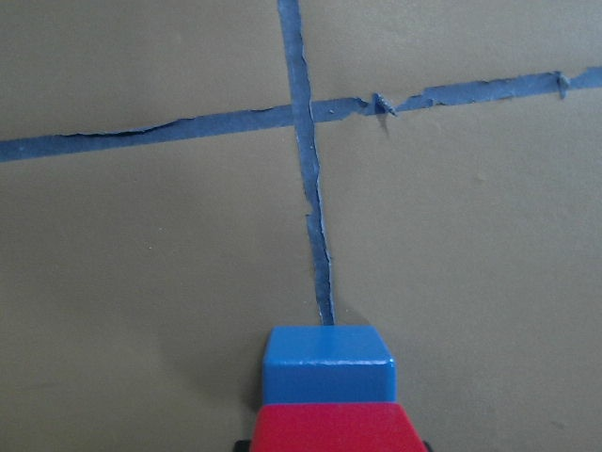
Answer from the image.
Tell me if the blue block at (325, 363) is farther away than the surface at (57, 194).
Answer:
no
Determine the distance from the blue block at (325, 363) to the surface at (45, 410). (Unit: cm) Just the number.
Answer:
15
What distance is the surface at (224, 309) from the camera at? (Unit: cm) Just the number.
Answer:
21
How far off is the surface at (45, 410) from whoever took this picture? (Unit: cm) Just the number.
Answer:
21
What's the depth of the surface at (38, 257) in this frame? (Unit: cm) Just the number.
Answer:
21
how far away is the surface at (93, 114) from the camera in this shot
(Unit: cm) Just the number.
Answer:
21
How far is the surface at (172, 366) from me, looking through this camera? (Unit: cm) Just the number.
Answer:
21
